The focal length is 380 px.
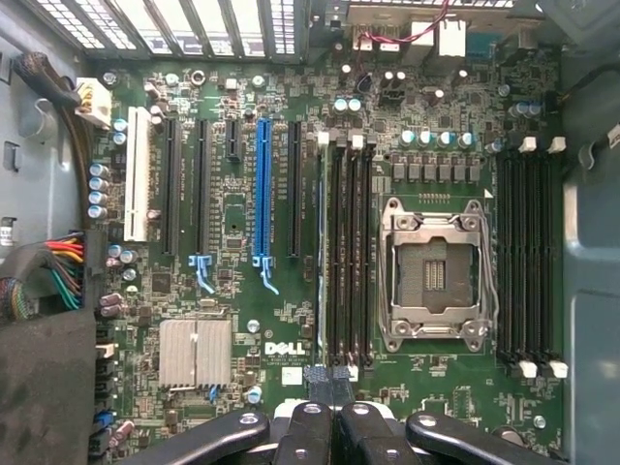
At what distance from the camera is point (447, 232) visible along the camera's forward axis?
0.838ft

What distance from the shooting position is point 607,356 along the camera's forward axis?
0.228 m

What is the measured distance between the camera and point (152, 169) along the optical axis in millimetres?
258

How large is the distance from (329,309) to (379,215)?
7.1cm

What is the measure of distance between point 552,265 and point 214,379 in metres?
0.243

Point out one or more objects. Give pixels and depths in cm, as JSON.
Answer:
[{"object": "empty processor socket", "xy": [435, 277], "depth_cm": 25.9}, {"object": "white latches", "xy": [357, 140], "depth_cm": 24.3}, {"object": "motherboard", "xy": [242, 339], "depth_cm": 25.6}]

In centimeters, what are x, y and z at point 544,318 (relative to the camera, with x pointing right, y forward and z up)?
(16.1, 25.9, -5.6)

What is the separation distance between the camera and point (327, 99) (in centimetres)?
26.4

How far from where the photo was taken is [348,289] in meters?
0.257

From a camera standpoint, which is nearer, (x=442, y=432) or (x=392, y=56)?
(x=442, y=432)

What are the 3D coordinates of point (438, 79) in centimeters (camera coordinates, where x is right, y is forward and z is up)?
(9.1, 26.7, 11.1)

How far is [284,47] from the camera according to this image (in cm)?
24.4

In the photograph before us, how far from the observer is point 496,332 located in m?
0.261

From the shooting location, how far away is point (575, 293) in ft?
0.834

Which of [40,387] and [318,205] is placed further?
[318,205]

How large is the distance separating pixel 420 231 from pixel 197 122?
16.6cm

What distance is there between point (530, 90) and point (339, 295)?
20.0 centimetres
